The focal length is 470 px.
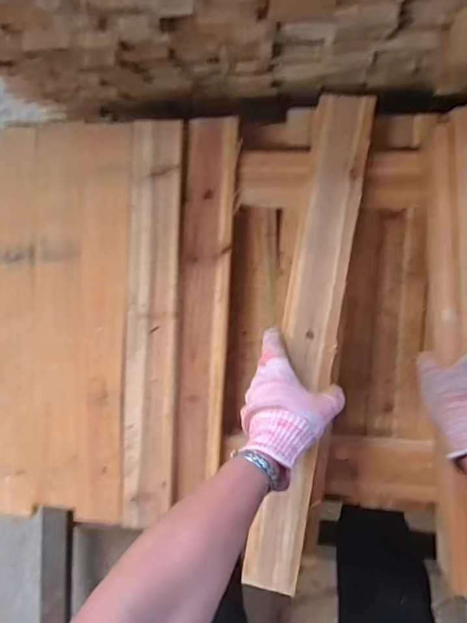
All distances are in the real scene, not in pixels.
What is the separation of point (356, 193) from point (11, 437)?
547 mm

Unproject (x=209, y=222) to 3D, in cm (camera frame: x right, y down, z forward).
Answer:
(-3.1, -11.3, 59.8)

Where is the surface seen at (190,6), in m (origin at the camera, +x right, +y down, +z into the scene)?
(-0.053, -0.370, 0.570)

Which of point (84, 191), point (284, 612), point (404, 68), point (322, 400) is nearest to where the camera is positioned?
point (322, 400)

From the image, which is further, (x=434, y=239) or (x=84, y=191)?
(x=84, y=191)

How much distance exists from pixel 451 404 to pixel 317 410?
0.132m

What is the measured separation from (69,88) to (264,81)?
15.02 inches

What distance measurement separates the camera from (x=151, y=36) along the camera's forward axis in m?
0.632

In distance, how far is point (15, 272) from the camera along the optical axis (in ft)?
2.023

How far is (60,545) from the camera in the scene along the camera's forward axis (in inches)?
44.66

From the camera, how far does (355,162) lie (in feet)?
1.751

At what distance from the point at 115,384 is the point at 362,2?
531 mm

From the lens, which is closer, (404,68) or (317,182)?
(317,182)

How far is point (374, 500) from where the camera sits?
60.4 cm

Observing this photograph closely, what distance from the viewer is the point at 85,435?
2.027 feet

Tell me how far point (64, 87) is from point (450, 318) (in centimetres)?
80.2

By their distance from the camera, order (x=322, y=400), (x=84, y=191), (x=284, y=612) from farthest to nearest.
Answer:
(x=284, y=612) > (x=84, y=191) > (x=322, y=400)

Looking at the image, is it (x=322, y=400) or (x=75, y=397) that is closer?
(x=322, y=400)

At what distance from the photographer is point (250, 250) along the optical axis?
63.5 cm

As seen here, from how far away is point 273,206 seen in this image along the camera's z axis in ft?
2.040

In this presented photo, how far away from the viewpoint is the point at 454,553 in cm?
51.4

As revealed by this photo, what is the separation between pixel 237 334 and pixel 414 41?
1.497 feet

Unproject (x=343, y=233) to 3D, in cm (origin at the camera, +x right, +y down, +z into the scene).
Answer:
(12.6, -8.9, 53.5)
